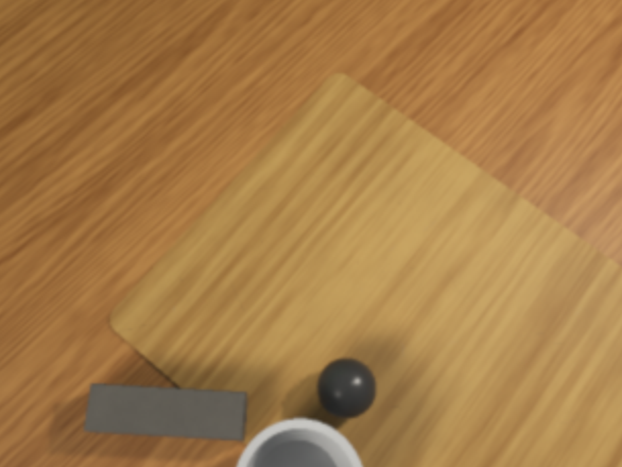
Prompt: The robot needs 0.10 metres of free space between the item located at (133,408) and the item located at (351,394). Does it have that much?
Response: no

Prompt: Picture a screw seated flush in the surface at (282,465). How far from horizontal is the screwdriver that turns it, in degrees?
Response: 90 deg

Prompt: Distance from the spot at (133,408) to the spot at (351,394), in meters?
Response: 0.14 metres

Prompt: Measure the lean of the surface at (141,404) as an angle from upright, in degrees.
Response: 90 deg

